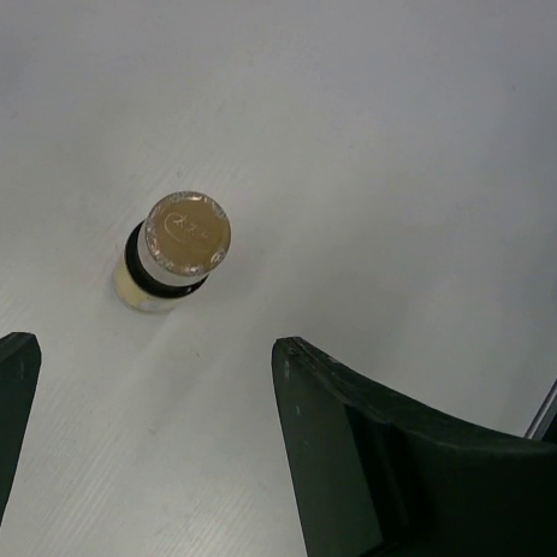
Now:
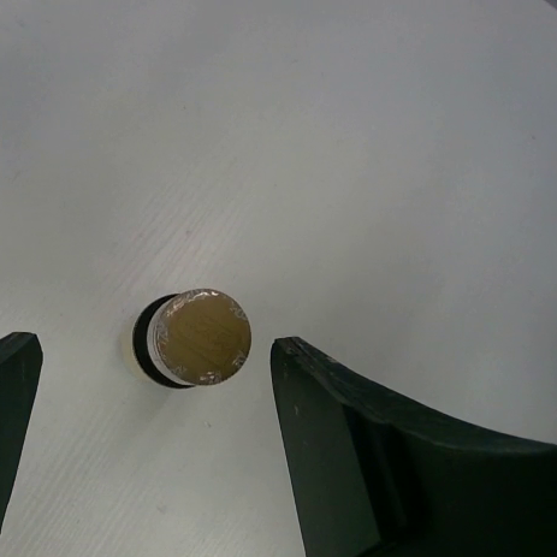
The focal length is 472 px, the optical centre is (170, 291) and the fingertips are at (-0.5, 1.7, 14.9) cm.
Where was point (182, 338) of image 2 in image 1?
[168, 235]
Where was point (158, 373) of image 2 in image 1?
[148, 280]
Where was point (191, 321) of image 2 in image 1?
[177, 219]
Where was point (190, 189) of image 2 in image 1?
[181, 132]
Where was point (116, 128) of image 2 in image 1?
[107, 74]
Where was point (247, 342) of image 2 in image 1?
[227, 240]
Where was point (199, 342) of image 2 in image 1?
[183, 238]
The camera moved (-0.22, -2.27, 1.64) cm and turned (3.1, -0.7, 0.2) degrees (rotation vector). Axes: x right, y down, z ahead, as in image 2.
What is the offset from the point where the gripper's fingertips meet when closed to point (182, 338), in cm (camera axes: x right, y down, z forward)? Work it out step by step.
In image 1: (168, 235)
Lens distortion: small
Corrected for the turn = (168, 235) rotated by (-3.1, 0.7, -0.2) degrees = (174, 261)
Parallax in y = 261 - 338 = -77 px
Pixels from centre = 261 - 291 = -30 px
Depth = (focal length × move down - pixels from centre × move ahead) / parallax = (472 × (-2.27) - (-30) × 1.64) / (-77) = (-1071.44 - (-49.2)) / (-77) = -1022.24 / (-77) = 13.3 cm
Right of the camera = (x - centre x) × depth / focal length = (182 - 170) × 13.3 / 472 = 0.3 cm
Down from the camera = (y - centre y) × depth / focal length = (338 - 291) × 13.3 / 472 = 1.3 cm
Offset = (right, down, depth) - fingertips = (0.3, 1.3, 13.3) - (-0.5, 1.7, 14.9) = (0.8, -0.4, -1.6) cm
Between the fingers? maybe
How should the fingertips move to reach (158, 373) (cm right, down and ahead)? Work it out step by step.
In image 1: (148, 280)
Lens distortion: small
Corrected for the turn = (148, 280) rotated by (-3.1, 0.7, -0.2) degrees = (154, 306)
Parallax in y = 306 - 373 = -67 px
Pixels from centre = 306 - 291 = 15 px
Depth = (focal length × move down - pixels from centre × move ahead) / parallax = (472 × (-2.27) - 15 × 1.64) / (-67) = (-1071.44 - 24.6) / (-67) = -1096.04 / (-67) = 16.4 cm
Right of the camera = (x - centre x) × depth / focal length = (158 - 170) × 16.4 / 472 = -0.4 cm
Down from the camera = (y - centre y) × depth / focal length = (373 - 291) × 16.4 / 472 = 2.8 cm
Offset = (right, down, depth) - fingertips = (-0.4, 2.8, 16.4) - (-0.5, 1.7, 14.9) = (0.1, 1.1, 1.5) cm
Between the fingers? maybe
